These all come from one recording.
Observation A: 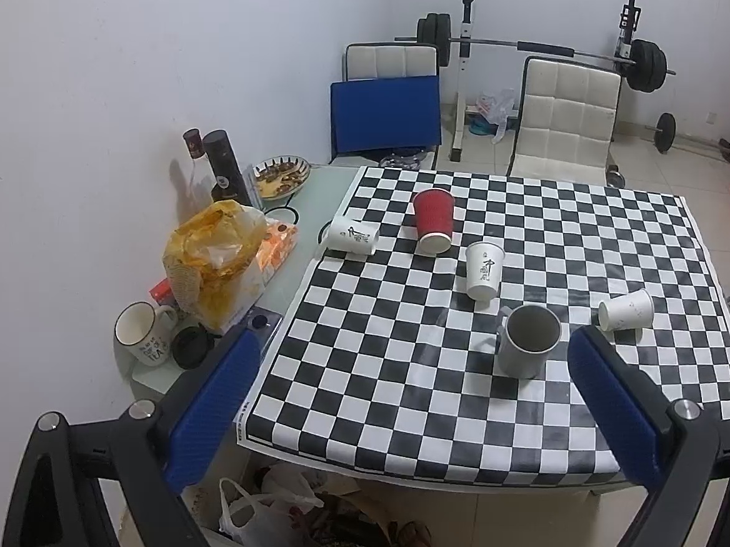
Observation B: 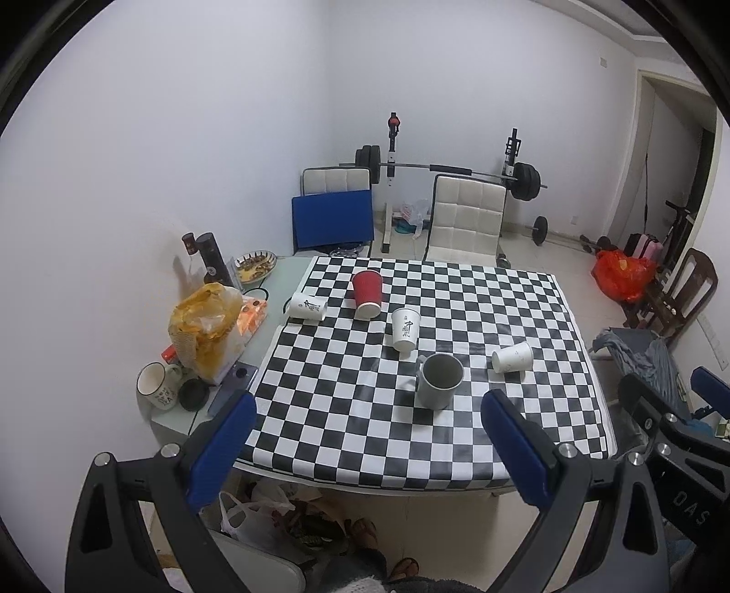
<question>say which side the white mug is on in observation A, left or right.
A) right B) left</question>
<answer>B</answer>
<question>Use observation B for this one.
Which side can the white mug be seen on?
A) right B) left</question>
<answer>B</answer>
